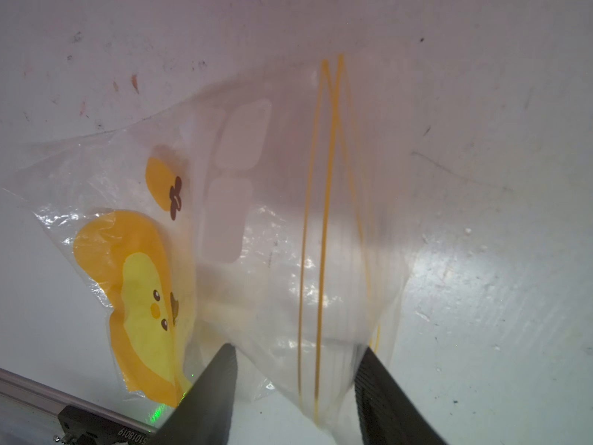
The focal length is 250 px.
Could you check which is nearer to the camera, the spot at column 6, row 426 or the spot at column 238, row 244? Answer: spot at column 238, row 244
Depth of the spot at column 411, row 251 from the viewer? In mm, please. Answer: 125
The spot at column 166, row 307 — depth? In mm, please. Answer: 175
please estimate depth for the spot at column 132, row 427
In mm, please. Answer: 257
What is the depth value of the spot at column 2, row 168? In mm, please. Answer: 163
How far is the spot at column 290, row 184 to the spot at column 411, row 251? In mm, please. Answer: 68
From where this photo was taken, how far away is the spot at column 290, row 184? In mm, please. Answer: 123
